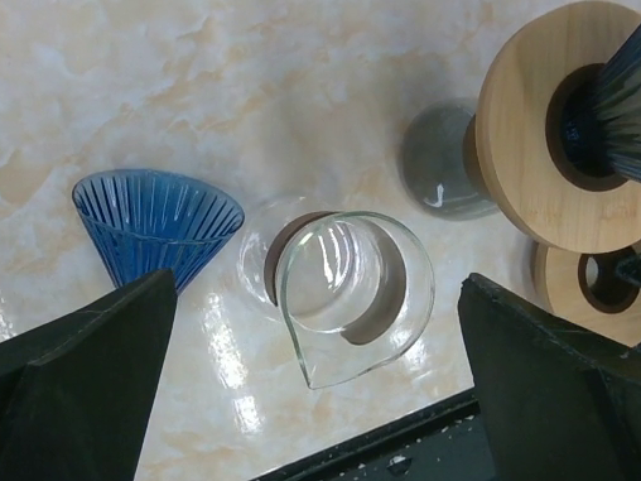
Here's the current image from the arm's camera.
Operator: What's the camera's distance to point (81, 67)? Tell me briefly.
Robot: Around 30.3 cm.
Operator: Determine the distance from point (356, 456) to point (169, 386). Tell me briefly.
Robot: About 14.8 cm apart.
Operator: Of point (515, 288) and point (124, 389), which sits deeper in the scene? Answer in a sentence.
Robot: Point (515, 288) is the more distant one.
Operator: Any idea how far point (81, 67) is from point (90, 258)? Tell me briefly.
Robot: Straight line: 12.1 cm.
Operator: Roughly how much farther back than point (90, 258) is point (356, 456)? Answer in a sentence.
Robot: It's 5.9 cm farther away.
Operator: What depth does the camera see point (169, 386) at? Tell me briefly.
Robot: Around 33.3 cm.
